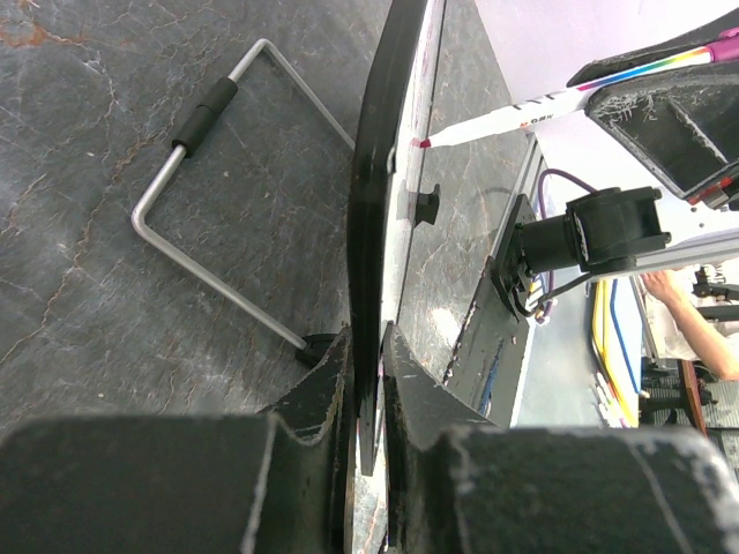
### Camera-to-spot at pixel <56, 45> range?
The depth is 17.2 cm.

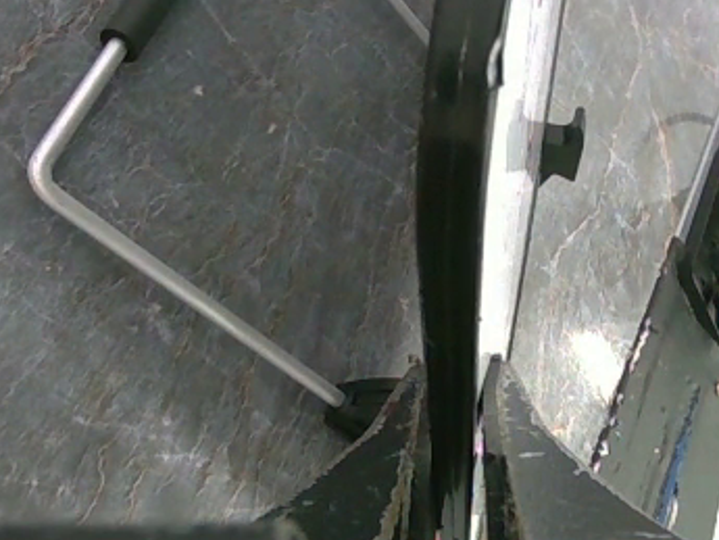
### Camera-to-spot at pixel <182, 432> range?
The depth is 20.8 cm.

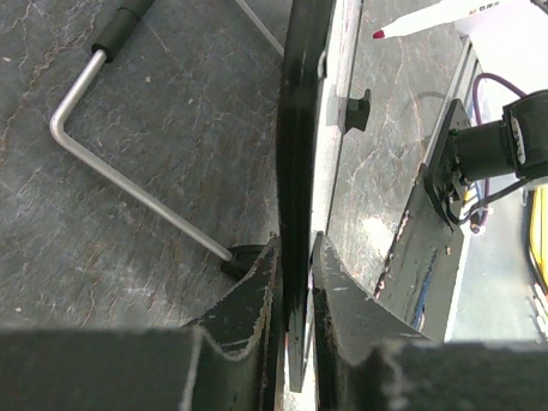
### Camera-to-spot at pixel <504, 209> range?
The depth is 70.7 cm.

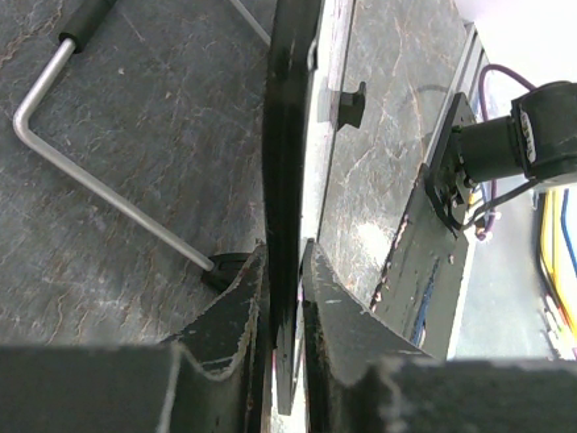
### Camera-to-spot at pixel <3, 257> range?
The depth is 17.3 cm.

